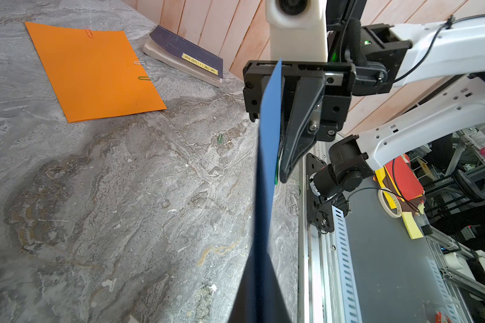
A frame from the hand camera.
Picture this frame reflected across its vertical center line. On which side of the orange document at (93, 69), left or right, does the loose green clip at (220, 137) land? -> left
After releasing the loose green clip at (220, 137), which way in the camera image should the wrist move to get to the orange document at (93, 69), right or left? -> left
